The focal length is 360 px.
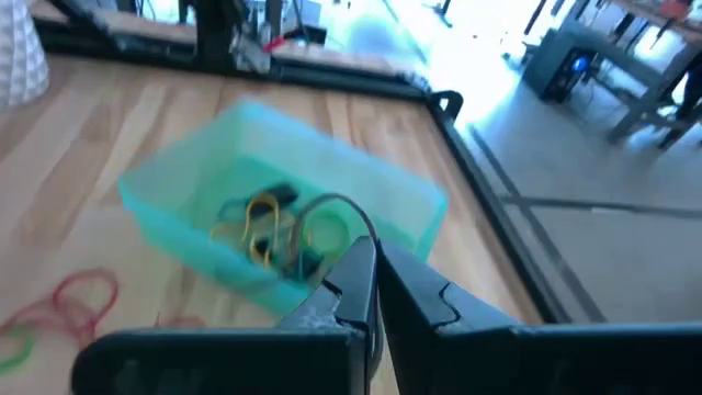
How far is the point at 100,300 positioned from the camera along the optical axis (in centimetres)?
27.8

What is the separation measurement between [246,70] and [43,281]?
395mm

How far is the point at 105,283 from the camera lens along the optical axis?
0.946 feet

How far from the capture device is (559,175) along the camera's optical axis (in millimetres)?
2275

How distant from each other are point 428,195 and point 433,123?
0.260m

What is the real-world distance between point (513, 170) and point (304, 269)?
84.57 inches

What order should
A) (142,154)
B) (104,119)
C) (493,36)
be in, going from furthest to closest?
1. (493,36)
2. (104,119)
3. (142,154)

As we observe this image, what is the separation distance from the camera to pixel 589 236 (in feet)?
6.162

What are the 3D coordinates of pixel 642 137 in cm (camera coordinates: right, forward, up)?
(251.2, 302.2, 49.7)

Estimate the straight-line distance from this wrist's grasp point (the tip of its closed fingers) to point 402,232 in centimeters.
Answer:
30.3

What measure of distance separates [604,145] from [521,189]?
1.268 meters

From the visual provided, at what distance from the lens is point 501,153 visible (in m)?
2.307

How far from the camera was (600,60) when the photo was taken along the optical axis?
10.044ft

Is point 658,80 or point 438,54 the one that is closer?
point 658,80

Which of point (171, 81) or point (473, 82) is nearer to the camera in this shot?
point (171, 81)

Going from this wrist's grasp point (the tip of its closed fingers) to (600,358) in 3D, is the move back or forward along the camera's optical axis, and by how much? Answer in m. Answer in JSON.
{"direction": "back", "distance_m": 0.074}

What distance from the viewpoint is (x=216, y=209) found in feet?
1.209

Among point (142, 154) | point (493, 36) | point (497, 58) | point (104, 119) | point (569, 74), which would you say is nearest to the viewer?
point (142, 154)

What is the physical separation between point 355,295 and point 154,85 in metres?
0.547

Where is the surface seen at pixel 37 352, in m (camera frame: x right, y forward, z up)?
(-0.214, 0.244, -0.108)

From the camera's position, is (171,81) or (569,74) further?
(569,74)

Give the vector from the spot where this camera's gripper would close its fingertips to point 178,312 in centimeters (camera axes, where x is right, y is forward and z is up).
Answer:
(-14.8, 17.6, -7.5)

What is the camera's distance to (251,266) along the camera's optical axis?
0.859ft

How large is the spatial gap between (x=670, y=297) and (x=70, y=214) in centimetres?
228.2

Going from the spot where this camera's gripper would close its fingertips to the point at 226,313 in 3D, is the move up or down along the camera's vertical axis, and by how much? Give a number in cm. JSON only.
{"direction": "down", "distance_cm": 7.9}

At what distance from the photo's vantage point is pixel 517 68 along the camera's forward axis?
3.568 meters

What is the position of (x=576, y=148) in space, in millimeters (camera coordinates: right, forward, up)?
(1673, 2603, 346)
